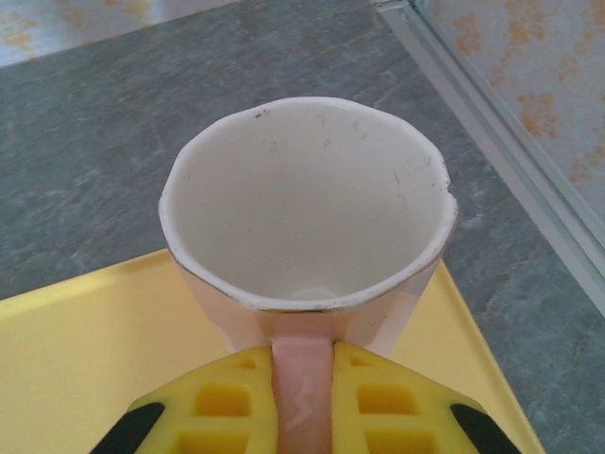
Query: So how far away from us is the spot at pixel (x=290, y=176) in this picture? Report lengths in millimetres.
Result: 139mm
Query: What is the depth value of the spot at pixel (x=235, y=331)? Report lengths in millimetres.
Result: 95mm
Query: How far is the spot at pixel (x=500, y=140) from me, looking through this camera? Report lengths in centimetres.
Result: 35.3cm
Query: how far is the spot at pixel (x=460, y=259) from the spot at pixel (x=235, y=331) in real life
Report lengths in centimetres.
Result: 22.3cm
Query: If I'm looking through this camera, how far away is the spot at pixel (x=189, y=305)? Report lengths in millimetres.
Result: 274mm
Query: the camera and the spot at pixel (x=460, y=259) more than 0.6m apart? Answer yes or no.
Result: no
